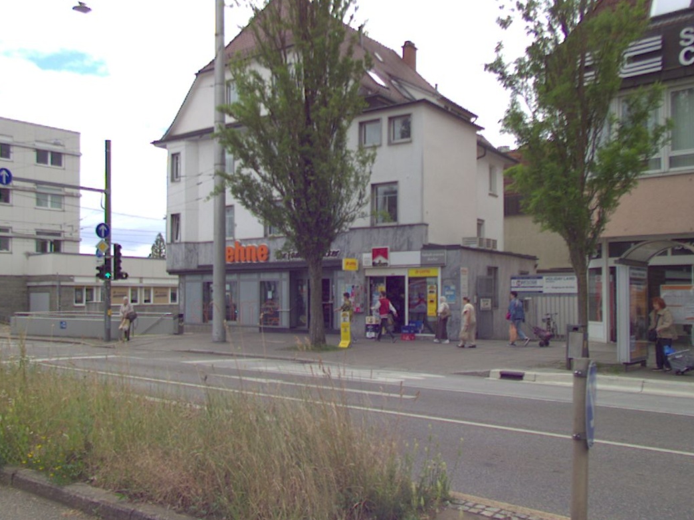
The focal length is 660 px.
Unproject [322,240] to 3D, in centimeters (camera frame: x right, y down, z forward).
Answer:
(-78, -58, 2029)

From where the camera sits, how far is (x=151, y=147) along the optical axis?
3281cm

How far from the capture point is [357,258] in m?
25.3

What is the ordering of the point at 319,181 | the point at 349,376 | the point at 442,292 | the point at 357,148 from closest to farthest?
the point at 349,376 → the point at 319,181 → the point at 442,292 → the point at 357,148

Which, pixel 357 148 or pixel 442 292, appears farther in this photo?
pixel 357 148

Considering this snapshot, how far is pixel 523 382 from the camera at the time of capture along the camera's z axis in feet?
45.6

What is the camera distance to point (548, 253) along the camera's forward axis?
43.1m

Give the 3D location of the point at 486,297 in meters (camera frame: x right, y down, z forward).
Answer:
(5.02, 1.33, 24.46)

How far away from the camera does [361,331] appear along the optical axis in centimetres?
2504

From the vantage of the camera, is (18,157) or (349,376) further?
(18,157)

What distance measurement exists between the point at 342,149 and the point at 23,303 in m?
37.7

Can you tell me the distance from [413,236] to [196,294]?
12.5 meters

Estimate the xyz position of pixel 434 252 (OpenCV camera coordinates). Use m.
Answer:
(3.01, -0.23, 23.50)

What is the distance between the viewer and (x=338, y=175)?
819 inches

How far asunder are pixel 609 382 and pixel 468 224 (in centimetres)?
1495

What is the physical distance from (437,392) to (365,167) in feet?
34.2

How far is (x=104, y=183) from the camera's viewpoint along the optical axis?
2523cm

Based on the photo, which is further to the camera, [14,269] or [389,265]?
[14,269]

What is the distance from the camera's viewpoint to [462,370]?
51.9 ft

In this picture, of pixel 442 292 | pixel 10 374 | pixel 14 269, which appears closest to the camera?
pixel 10 374

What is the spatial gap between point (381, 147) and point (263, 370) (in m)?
12.0

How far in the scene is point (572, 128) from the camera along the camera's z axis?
48.3 feet

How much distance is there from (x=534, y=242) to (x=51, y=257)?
110 feet
